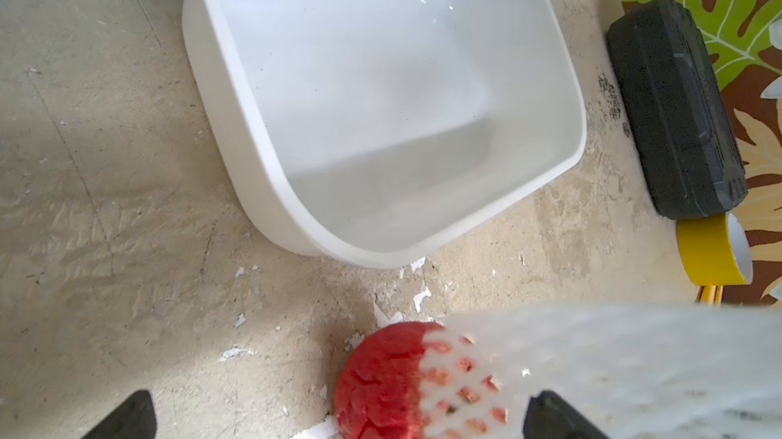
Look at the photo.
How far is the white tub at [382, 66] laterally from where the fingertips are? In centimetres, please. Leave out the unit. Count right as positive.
2.5
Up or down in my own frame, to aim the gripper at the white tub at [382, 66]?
up
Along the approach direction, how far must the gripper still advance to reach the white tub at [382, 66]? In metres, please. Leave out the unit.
0.196
